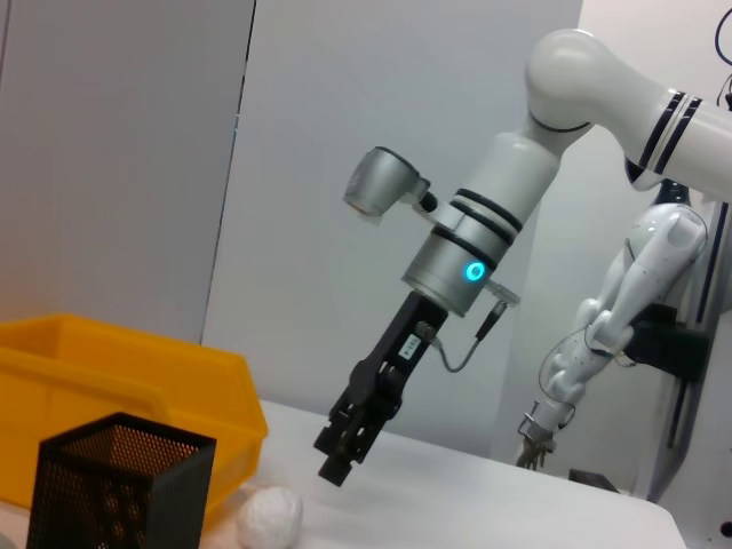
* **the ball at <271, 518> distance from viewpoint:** 0.51 meters
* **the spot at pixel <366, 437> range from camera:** 0.58 meters
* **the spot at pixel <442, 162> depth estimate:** 0.86 meters
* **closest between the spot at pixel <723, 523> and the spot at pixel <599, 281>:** the spot at pixel <723, 523>
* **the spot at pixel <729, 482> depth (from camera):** 1.90 meters
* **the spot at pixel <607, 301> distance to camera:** 2.13 meters
